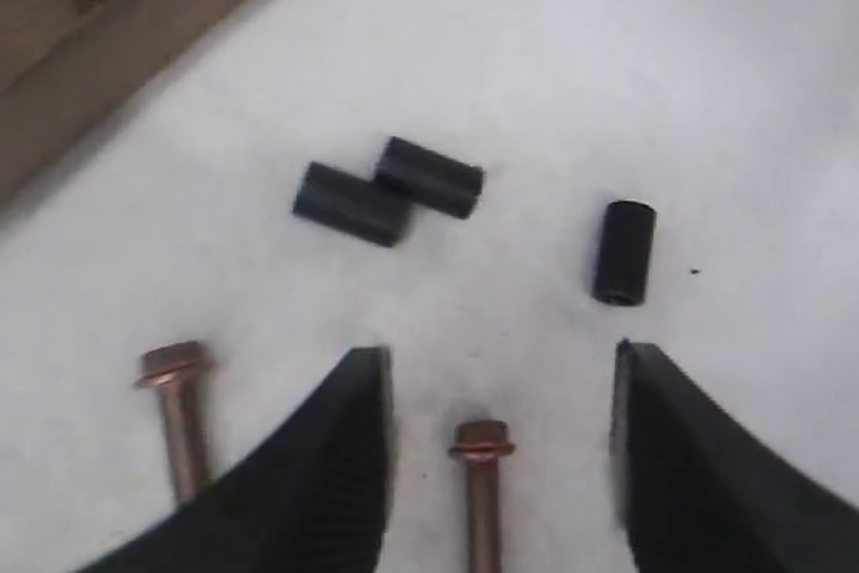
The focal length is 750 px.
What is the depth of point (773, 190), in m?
0.296
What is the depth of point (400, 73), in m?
0.262
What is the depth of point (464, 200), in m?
0.241
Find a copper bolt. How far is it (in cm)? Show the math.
Position in the image: (173, 369)
Endpoints: (170, 347), (174, 495)
Span in the image = sqrt((174 - 170)**2 + (495 - 347)**2) = 148 px
True span ~ 4.0 cm
Distance = focal length * true span / span in the image = 750 * 4.0 / 148 = 20.3 cm
